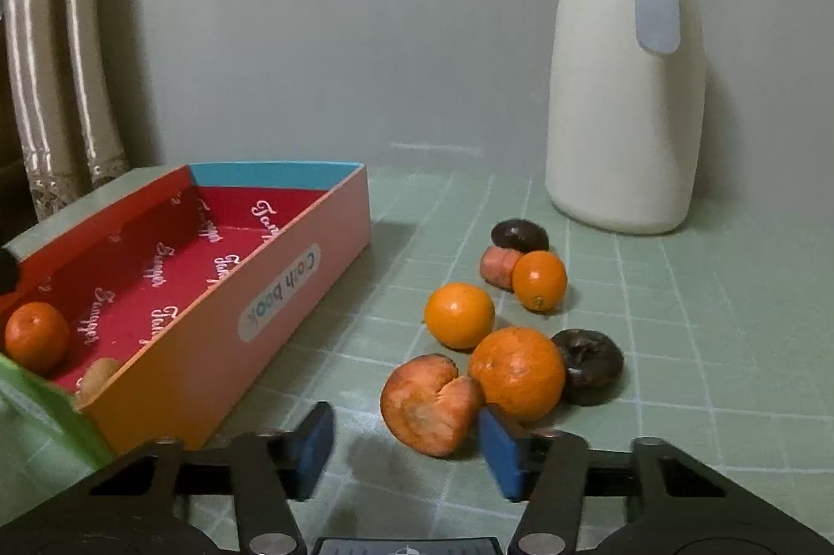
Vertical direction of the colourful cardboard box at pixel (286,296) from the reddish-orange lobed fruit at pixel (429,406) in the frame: up
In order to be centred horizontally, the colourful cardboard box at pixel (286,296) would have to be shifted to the right.
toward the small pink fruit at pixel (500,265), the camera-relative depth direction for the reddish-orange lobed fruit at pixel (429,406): farther
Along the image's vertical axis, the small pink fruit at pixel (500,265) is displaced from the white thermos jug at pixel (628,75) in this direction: down.
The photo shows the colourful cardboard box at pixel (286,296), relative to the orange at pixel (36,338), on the right.
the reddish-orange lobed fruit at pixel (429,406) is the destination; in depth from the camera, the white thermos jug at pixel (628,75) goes closer
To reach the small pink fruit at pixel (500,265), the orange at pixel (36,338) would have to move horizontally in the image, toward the right.
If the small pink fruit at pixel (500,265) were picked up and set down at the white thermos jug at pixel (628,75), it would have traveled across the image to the right.
